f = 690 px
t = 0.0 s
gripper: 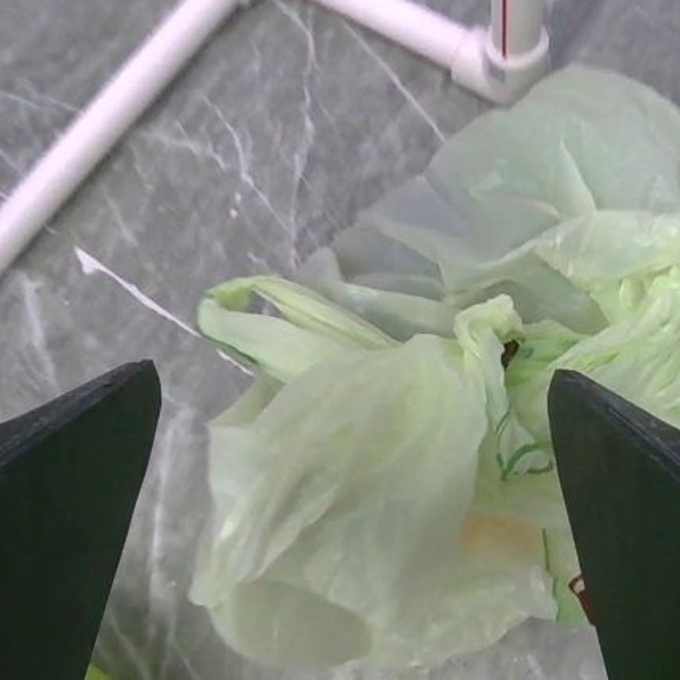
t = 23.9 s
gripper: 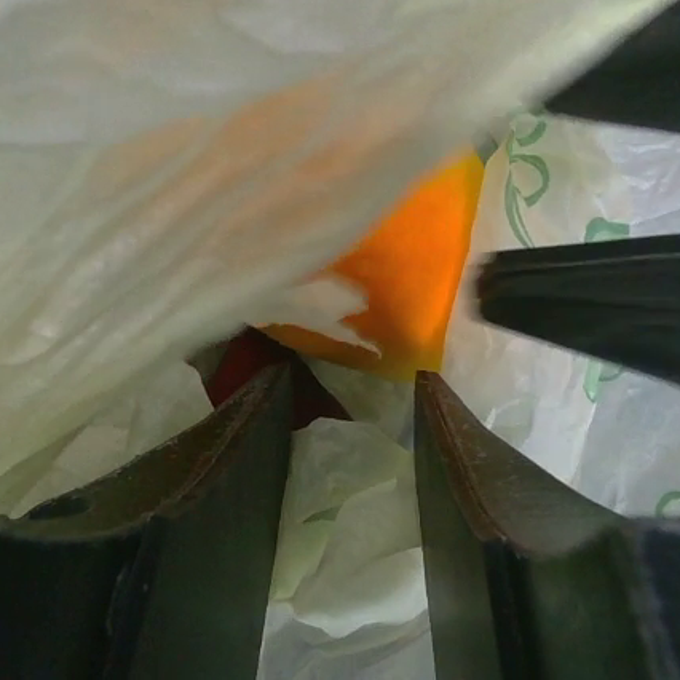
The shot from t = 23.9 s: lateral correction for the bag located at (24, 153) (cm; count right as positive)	-6.8
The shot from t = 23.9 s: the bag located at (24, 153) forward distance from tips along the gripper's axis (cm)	3.2
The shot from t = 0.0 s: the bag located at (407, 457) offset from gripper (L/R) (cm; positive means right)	1.4
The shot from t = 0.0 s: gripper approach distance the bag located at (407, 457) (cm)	0.6
